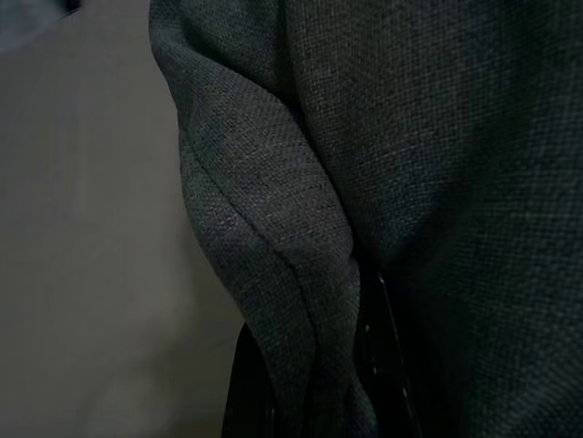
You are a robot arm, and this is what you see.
**How far from the camera would you say the grey pillow @ <301, 275> is, in centimetres?**
Approximately 6.3 centimeters.

**What's the camera depth reading for point <541, 170>, in centimetres?**
Approximately 5.2 centimeters.

**which one is more distant point <438, 73> or point <194, 74>**
Point <194, 74>.

**What is the distance between the camera and point <241, 56>, in centimetres?**
Approximately 8.1 centimeters.

**Tell me the distance from the viewpoint to point <330, 307>. (in centimetres)**
Approximately 6.5 centimeters.

**How far apart are the grey pillow @ <301, 275> and point <444, 248> in real space, point to point, in centimetres?**
Approximately 2.6 centimeters.

**How far does point <444, 248> lie from the point of view of this shot, in centimetres?**
Approximately 6.5 centimeters.

